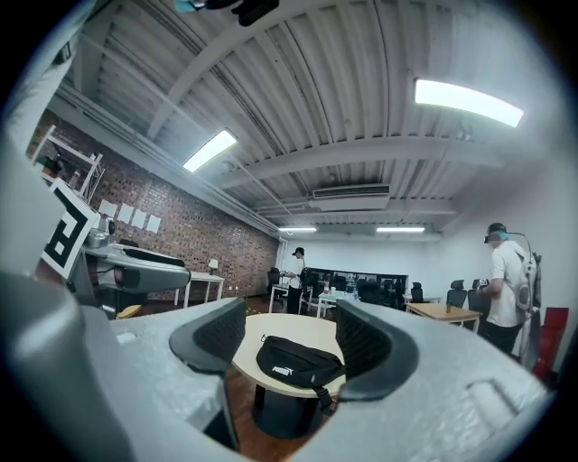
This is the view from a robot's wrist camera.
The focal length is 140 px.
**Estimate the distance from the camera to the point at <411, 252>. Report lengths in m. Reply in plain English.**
3.48 meters, roughly.

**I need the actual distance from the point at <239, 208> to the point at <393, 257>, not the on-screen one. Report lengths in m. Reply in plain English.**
Straight line: 4.81 meters.

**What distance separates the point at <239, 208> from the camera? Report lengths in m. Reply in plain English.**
It's about 3.26 meters away.

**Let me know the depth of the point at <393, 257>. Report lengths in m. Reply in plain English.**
3.73 meters or so.

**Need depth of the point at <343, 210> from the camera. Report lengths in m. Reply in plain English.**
About 2.99 meters from the camera.

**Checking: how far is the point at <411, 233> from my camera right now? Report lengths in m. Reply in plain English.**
Around 3.19 meters.

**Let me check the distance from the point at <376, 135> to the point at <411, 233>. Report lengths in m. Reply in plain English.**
I get 3.25 meters.

